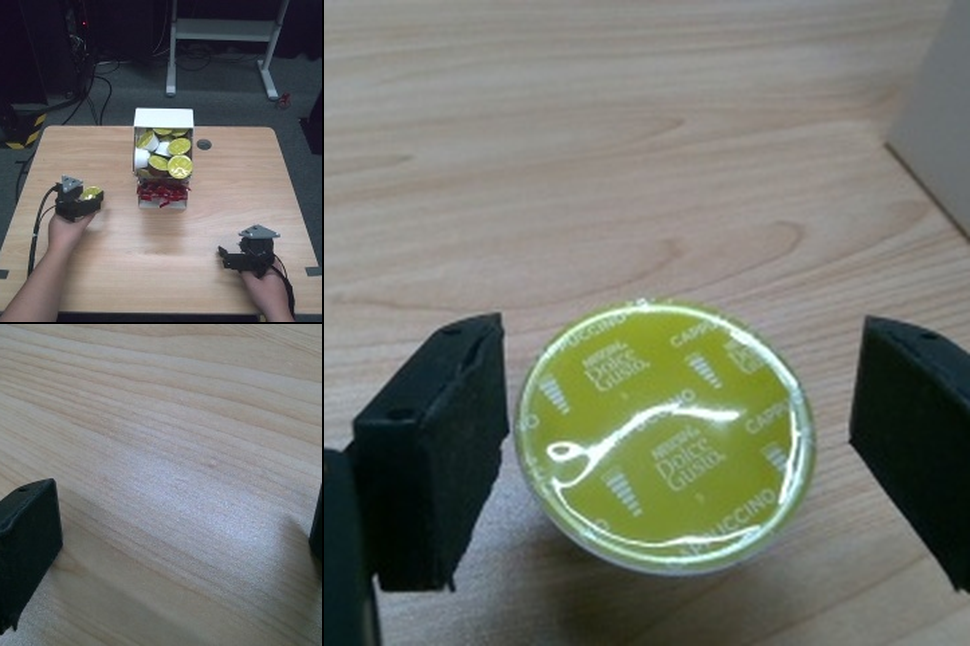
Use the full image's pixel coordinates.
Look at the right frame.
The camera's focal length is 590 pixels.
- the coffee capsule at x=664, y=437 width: 44 millimetres.
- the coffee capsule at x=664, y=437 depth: 88 millimetres.
